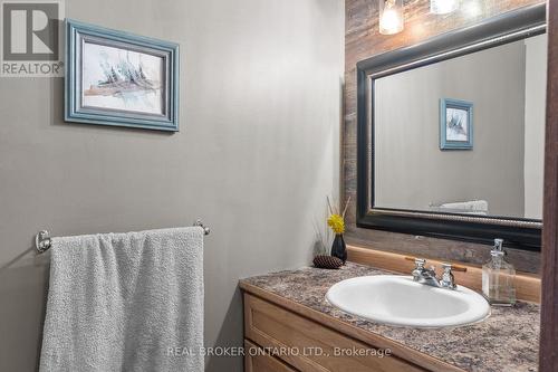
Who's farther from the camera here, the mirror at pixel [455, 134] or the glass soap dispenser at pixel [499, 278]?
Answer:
mirror
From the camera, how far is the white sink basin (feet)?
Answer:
5.1
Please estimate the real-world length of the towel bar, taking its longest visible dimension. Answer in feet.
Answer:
1.6
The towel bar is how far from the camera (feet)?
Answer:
4.5
